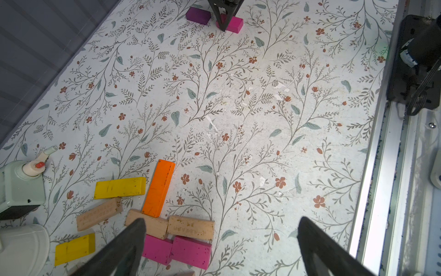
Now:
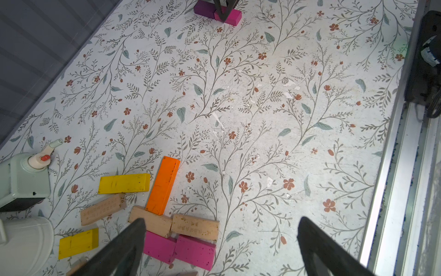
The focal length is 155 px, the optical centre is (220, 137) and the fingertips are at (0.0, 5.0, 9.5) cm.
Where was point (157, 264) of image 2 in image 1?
[154, 266]
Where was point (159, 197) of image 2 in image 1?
[155, 199]
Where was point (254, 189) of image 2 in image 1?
[247, 189]
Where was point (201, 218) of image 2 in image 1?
[197, 219]
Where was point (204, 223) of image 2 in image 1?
[199, 223]
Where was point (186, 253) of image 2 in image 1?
[182, 254]
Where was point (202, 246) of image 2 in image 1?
[198, 246]
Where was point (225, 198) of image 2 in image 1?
[220, 198]
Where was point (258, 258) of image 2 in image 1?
[253, 255]
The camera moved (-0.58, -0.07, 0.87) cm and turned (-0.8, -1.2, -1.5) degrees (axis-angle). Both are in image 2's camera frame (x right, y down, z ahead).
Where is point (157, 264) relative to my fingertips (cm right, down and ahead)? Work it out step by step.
Same point in image 1: (154, 266)
Lens distortion: small
With the camera's turn undone = (154, 266) rotated by (0.8, 1.2, 1.5) degrees = (155, 260)
Shift in y = 260 - 264 = -4 px, too small to triangulate
Estimated depth: about 24.5 cm
Right of the camera: about -10.0 cm
Down from the camera: about 18.9 cm
Offset = (right, down, depth) - fingertips = (-10.0, 18.9, 24.5) - (0.0, 5.0, 9.5) = (-10.0, 13.9, 15.0) cm
Would the fingertips close on that exact spot? no
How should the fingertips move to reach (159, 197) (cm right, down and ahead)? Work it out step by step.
Same point in image 1: (155, 199)
Lens distortion: small
With the camera's turn undone = (155, 199) rotated by (0.8, 1.2, 1.5) degrees = (158, 194)
Shift in y = 194 - 197 = -3 px, too small to triangulate
Estimated depth: about 26.0 cm
Right of the camera: about -10.2 cm
Down from the camera: about 9.4 cm
Offset = (right, down, depth) - fingertips = (-10.2, 9.4, 26.0) - (0.0, 5.0, 9.5) = (-10.2, 4.4, 16.5) cm
Would the fingertips close on that exact spot? no
